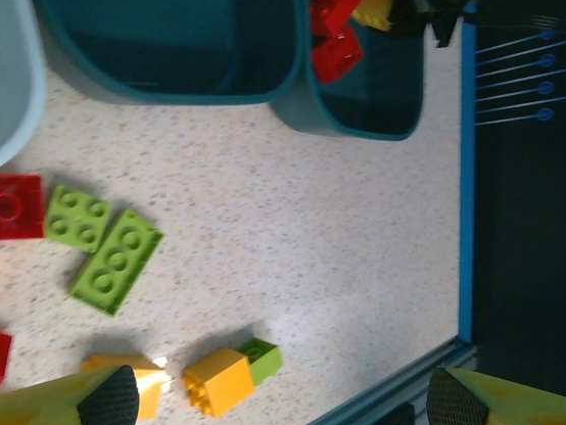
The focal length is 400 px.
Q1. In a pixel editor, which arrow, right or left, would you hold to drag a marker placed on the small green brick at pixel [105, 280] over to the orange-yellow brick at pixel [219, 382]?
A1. right

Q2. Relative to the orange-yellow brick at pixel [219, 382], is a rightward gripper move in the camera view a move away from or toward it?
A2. away from

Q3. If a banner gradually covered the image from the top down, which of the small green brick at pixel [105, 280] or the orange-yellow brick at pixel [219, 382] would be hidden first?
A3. the small green brick

